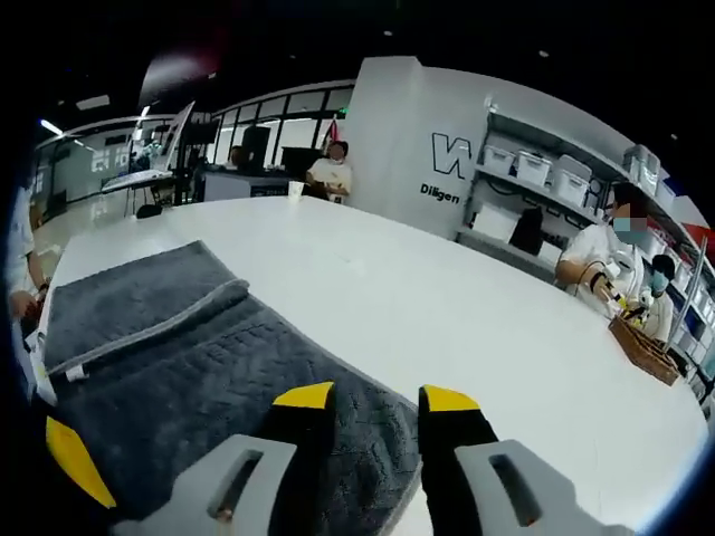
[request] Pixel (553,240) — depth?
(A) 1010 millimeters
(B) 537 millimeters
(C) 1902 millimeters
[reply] (C)
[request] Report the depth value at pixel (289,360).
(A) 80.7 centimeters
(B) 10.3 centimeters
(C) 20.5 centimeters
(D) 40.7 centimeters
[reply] (C)
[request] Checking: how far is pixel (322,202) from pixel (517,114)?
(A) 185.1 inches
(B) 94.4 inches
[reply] (B)
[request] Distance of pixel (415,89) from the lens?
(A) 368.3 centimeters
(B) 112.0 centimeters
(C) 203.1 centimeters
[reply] (C)
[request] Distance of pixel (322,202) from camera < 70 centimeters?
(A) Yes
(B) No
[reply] (B)
